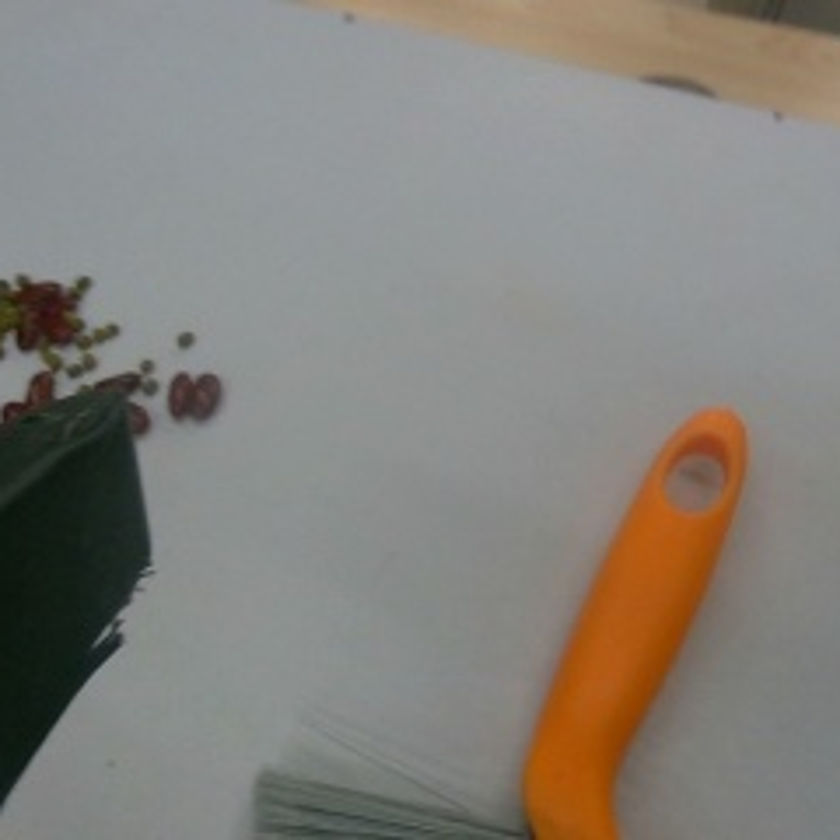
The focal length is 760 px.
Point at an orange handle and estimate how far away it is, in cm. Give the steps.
Pixel: (652, 579)
Opposite edges: (587, 608), (679, 641)
Apparent size = sqrt((679 - 587)**2 + (641 - 608)**2) = 98 px
Actual size ~ 2.2 cm
Distance = focal length * actual size / apparent size = 760 * 2.2 / 98 = 17.1 cm
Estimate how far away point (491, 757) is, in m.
0.175
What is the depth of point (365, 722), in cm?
18.1
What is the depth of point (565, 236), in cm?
27.2
